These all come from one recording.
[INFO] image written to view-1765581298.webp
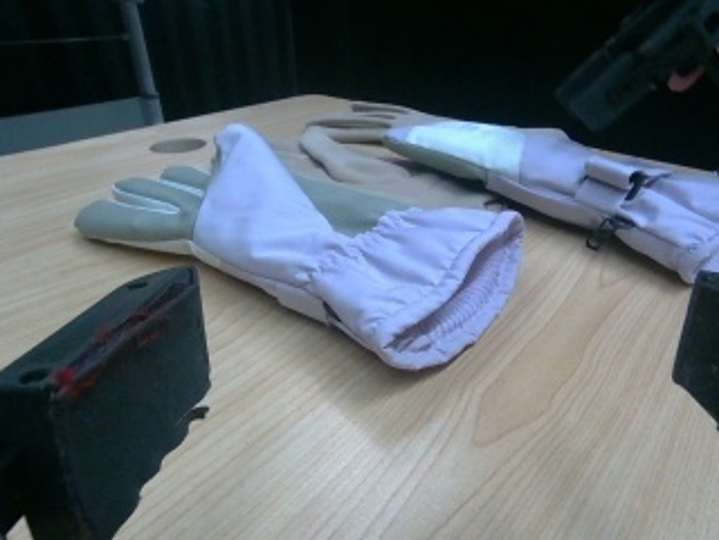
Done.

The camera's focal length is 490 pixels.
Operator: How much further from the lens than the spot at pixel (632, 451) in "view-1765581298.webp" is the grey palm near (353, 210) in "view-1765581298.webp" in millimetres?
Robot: The distance from the camera to the grey palm near (353, 210) in "view-1765581298.webp" exceeds that to the spot at pixel (632, 451) in "view-1765581298.webp" by 111 mm.
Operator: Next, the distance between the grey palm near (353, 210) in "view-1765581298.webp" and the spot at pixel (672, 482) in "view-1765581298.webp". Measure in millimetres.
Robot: The grey palm near (353, 210) in "view-1765581298.webp" and the spot at pixel (672, 482) in "view-1765581298.webp" sit about 186 mm from each other.
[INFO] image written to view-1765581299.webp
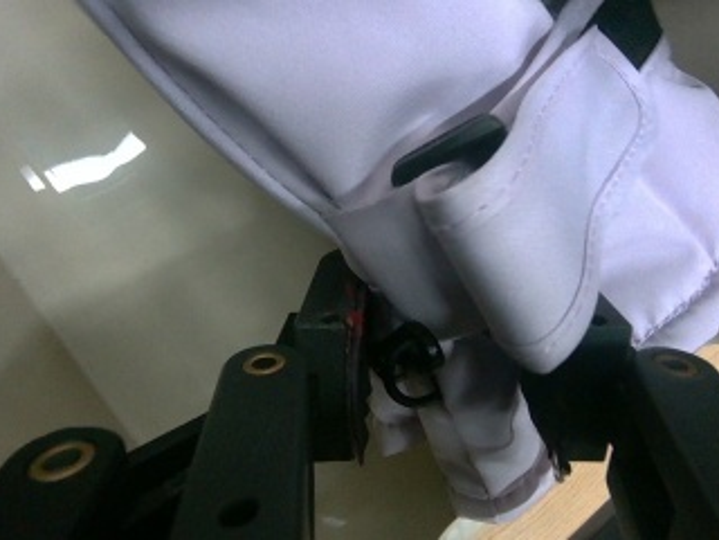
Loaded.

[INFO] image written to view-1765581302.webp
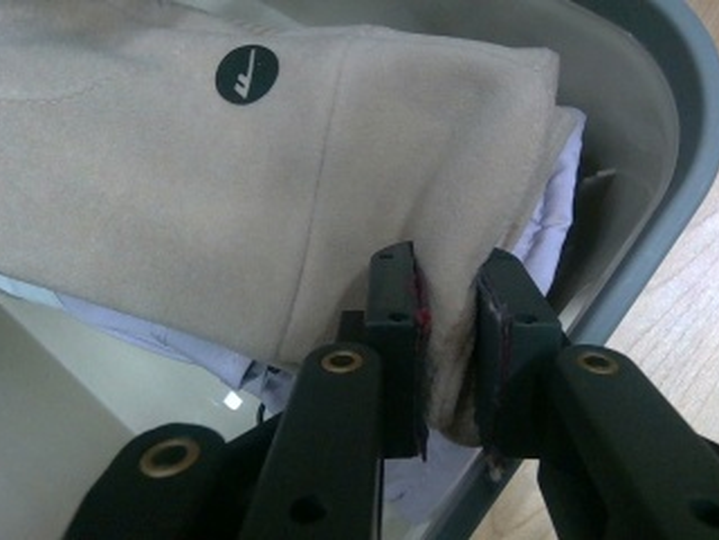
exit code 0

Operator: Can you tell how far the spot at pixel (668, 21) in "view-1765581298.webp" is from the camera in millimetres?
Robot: The depth of the spot at pixel (668, 21) in "view-1765581298.webp" is 244 mm.
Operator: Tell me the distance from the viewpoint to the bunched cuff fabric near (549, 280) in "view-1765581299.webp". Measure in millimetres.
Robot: The distance between the lens and the bunched cuff fabric near (549, 280) in "view-1765581299.webp" is 69 mm.
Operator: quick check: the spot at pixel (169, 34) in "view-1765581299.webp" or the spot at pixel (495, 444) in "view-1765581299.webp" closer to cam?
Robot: Out of the spot at pixel (169, 34) in "view-1765581299.webp" and the spot at pixel (495, 444) in "view-1765581299.webp", closest to the camera is the spot at pixel (169, 34) in "view-1765581299.webp".
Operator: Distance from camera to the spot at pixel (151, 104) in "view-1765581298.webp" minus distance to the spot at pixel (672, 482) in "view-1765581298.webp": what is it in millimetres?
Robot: Relative to the camera, the spot at pixel (151, 104) in "view-1765581298.webp" is deeper than the spot at pixel (672, 482) in "view-1765581298.webp" by 1025 mm.
